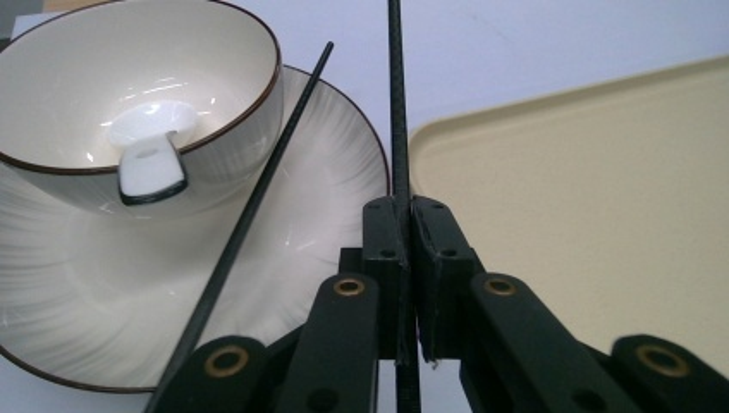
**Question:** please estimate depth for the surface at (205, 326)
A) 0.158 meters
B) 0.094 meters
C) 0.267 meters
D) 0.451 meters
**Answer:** A

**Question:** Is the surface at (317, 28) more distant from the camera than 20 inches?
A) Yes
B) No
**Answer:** B

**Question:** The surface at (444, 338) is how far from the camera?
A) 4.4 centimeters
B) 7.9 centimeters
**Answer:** B

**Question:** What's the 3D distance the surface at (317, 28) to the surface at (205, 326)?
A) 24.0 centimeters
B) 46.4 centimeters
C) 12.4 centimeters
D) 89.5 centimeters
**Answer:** A

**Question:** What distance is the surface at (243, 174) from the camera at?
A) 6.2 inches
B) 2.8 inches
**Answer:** A

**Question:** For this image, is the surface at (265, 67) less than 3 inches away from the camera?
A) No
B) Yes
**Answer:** A

